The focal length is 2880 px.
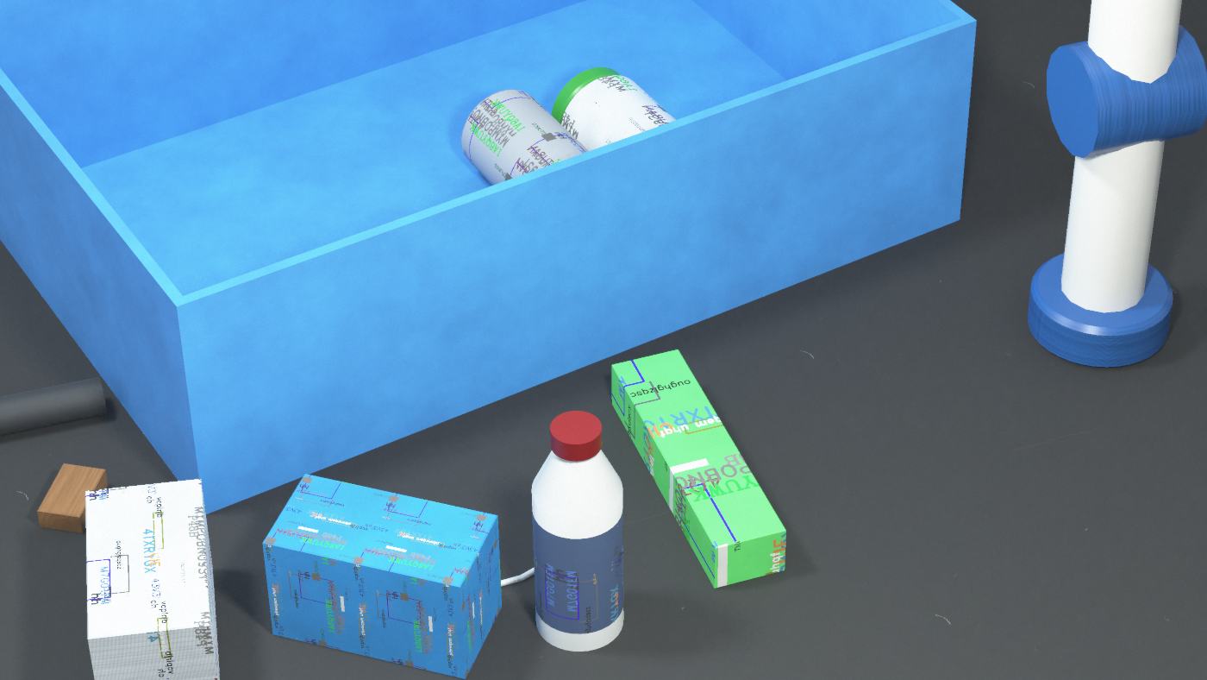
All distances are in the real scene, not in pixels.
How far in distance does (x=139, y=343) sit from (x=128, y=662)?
254 mm

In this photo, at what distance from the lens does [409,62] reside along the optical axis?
2243 millimetres

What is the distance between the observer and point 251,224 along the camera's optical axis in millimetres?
2081

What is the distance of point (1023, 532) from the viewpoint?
1.824 metres

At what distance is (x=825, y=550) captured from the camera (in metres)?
1.813

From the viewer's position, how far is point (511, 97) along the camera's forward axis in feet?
6.850

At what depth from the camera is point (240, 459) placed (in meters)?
1.834

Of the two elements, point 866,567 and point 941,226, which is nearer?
point 866,567

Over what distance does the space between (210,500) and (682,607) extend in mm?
313

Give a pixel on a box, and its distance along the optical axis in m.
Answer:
(384,575), 1.694 m

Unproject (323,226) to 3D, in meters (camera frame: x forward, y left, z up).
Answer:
(2.078, 0.202, 0.082)

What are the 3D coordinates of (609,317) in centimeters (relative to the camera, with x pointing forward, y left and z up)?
(194.4, -0.4, 1.5)

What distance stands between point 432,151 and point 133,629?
599 millimetres

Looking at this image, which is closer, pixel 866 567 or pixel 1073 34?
pixel 866 567

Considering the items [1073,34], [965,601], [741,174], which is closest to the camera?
[965,601]

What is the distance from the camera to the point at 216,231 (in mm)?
2075

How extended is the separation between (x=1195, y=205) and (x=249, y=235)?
0.685 m

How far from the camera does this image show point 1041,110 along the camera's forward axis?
2.189 metres
